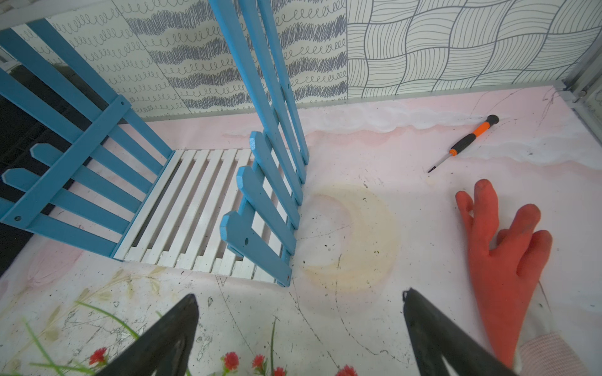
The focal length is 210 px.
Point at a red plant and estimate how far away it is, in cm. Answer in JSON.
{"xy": [97, 358], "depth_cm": 27.4}
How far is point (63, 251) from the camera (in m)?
0.385
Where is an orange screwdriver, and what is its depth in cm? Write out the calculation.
Position in the image: (492, 120)
Edges: (427, 171), (496, 116)
Size in the image = sqrt((496 - 427)^2 + (171 - 116)^2) = 88 px
Real size: about 13.7 cm
Distance from the camera = focal length * real size / size in the image = 210 * 13.7 / 88 = 32.7 cm
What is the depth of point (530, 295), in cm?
19.9
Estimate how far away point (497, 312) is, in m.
0.199
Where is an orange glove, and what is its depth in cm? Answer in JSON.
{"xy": [506, 268], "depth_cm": 21.2}
